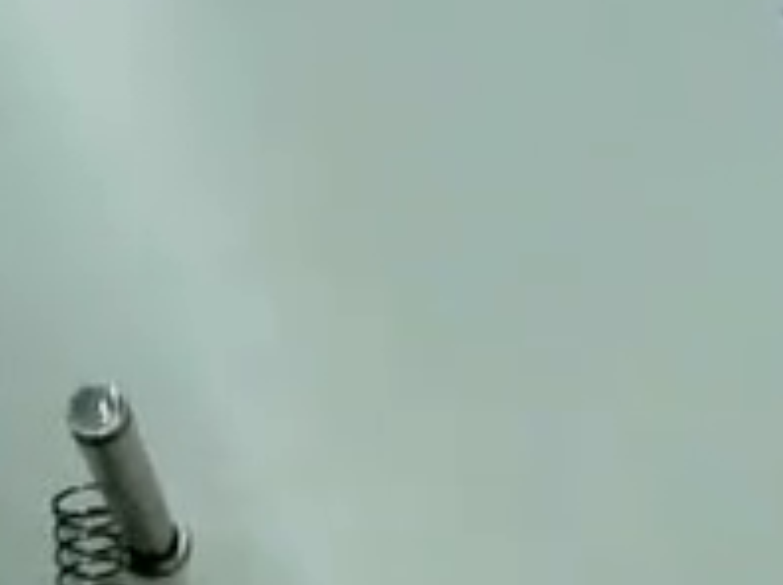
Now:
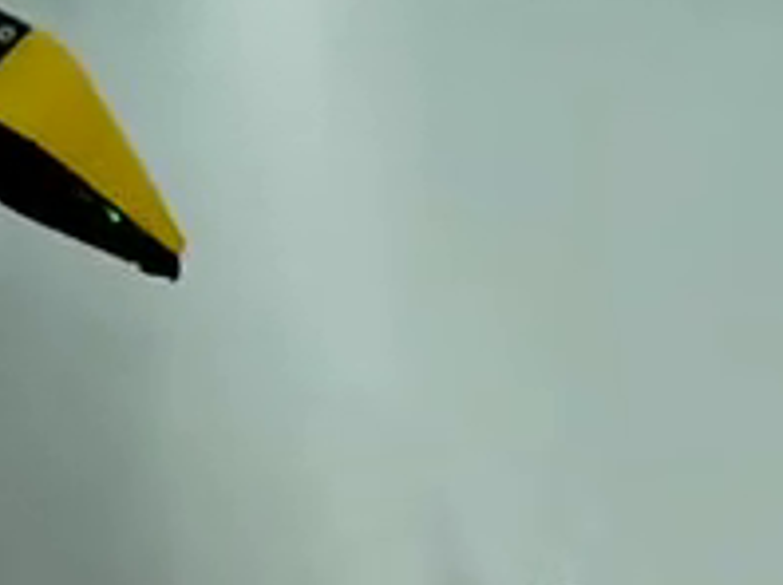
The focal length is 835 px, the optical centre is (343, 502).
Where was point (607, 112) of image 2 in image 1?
[271, 16]
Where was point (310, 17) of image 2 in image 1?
[2, 12]
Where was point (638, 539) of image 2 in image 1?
[291, 364]
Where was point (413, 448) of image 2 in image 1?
[72, 337]
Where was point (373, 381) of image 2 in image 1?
[38, 292]
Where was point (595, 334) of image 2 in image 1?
[245, 201]
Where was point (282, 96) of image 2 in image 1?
out of view
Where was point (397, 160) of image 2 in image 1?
[67, 108]
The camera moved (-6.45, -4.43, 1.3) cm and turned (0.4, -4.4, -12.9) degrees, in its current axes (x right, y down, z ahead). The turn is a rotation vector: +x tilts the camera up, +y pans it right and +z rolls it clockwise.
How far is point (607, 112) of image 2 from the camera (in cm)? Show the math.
Same point in image 1: (271, 16)
Lens distortion: too large to triangulate
Estimated depth ≈ 29.0 cm
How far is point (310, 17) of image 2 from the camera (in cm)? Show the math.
Same point in image 1: (2, 12)
Lens distortion: too large to triangulate
Estimated depth ≈ 31.2 cm
